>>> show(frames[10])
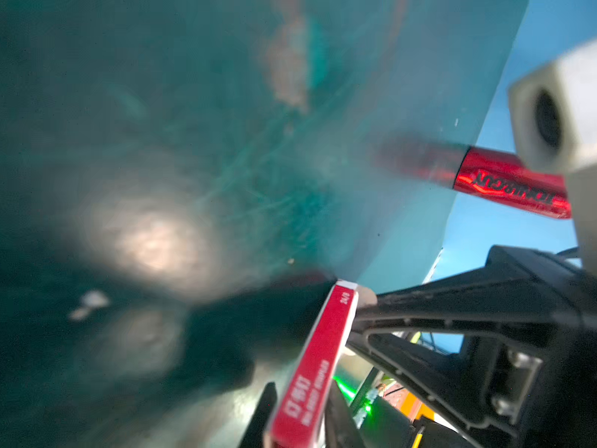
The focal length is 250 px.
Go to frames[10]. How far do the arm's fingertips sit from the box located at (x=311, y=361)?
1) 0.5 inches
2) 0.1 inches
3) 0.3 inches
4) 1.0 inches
4
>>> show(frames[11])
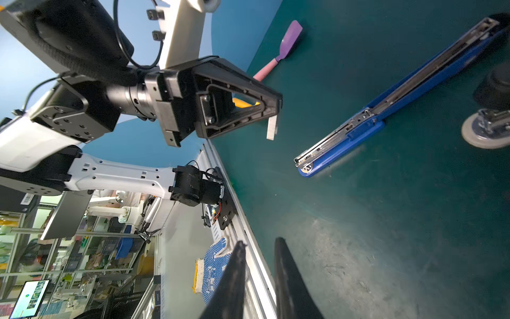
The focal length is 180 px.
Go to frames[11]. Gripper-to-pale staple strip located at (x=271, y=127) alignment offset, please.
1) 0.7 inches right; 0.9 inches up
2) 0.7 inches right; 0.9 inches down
1
